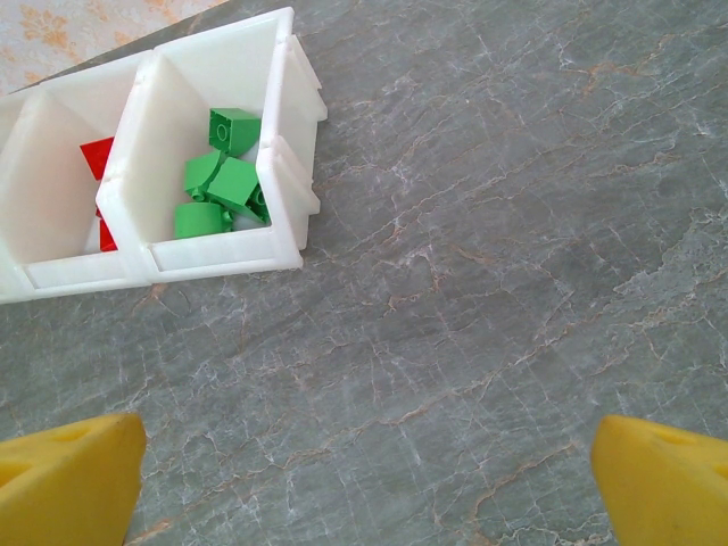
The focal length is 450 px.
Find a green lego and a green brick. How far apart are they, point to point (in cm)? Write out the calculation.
Green lego: pixel (200, 170), depth ≈ 33.6 cm
Green brick: pixel (196, 218), depth ≈ 32.6 cm
Gap across the image ≈ 3.8 cm
Depth gap = 33.6 − 32.6 = 1.0 cm
Straight-line distance = √(gap across the image² + depth gap²) = √(3.8² + 1.0²) = 3.9 cm
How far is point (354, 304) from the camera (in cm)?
29.1
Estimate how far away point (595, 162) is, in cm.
27.9
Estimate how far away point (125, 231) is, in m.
0.298
